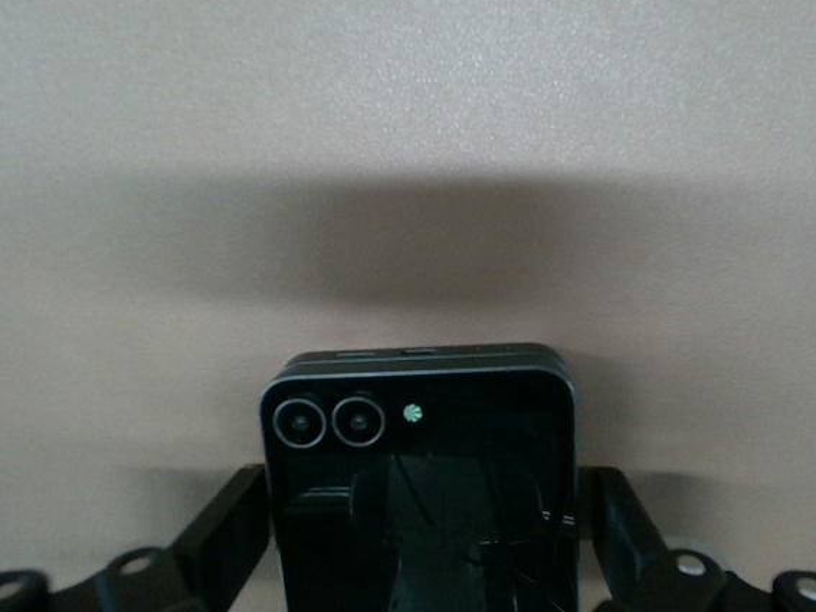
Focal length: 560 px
- Can you tell how far the small black flip phone located at (x=422, y=498) is from the camera? Report lengths in mm. Leave out the unit.
= 130
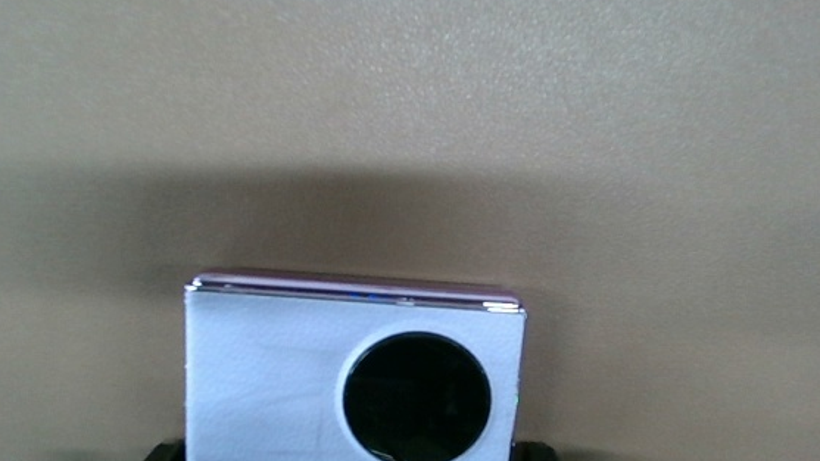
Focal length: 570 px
- Can you tell how far the lilac flip phone located at (x=270, y=385) is from the camera? Report lengths in mm. Leave out the unit.
= 125
